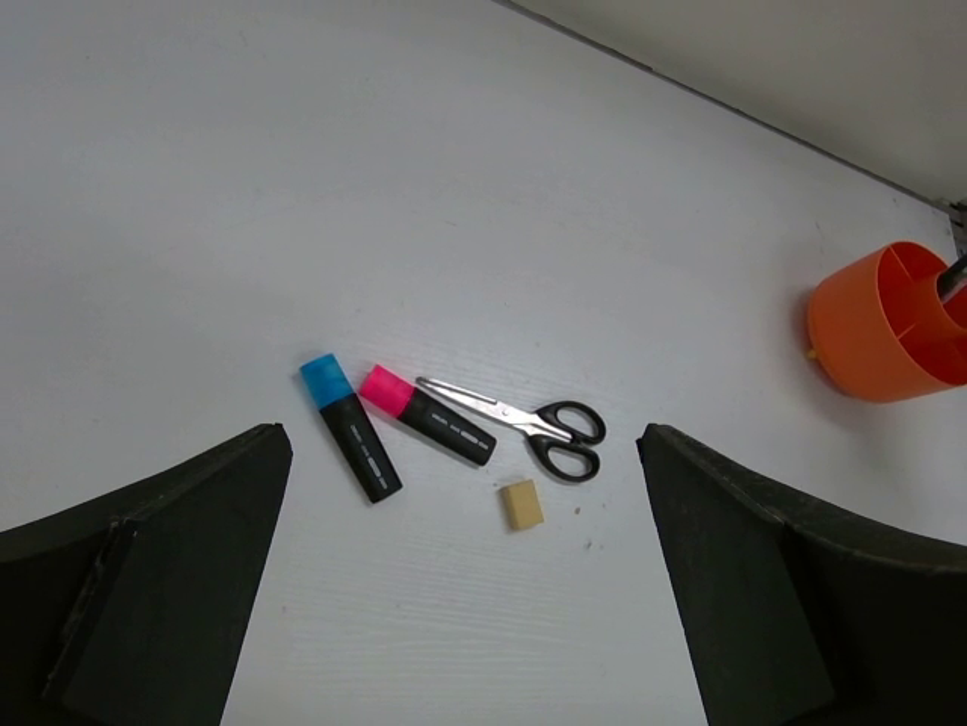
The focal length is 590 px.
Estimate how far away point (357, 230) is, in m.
0.454
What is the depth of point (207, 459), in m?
0.116
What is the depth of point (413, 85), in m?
0.518
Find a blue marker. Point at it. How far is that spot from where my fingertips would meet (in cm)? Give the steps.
Where the fingertips would meet: at (464, 436), depth ≈ 14.9 cm
Blue marker: at (351, 428), depth ≈ 39.0 cm
Forward = object depth − fingertip depth = 39.0 − 14.9 = 24.1 cm
Right of the fingertips ≈ -8.4 cm
Down from the fingertips ≈ 2.1 cm
Total distance = √(forward² + right² + down²) = √(24.1² + (-8.4)² + 2.1²) = 25.6 cm
